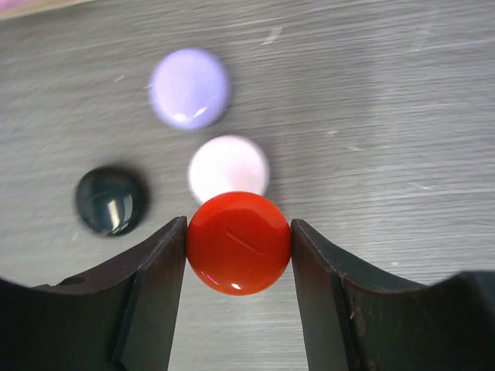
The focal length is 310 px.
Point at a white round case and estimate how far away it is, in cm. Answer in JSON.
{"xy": [230, 164], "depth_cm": 18.7}
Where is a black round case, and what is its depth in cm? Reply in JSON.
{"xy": [112, 201], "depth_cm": 19.7}
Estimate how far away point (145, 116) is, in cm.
20.8
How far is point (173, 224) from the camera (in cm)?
13.5
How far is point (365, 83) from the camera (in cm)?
19.0
